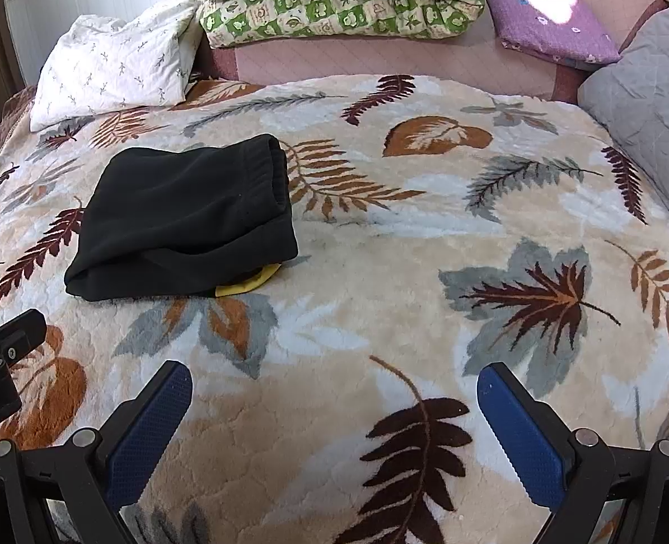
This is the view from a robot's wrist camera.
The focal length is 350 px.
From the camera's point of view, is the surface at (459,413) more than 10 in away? Nope.
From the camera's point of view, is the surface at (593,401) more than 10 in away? Nope.
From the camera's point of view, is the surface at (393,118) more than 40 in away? Nope.
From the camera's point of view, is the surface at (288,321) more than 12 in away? Nope.
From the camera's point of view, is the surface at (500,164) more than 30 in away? Nope.
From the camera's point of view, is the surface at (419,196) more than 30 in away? Nope.
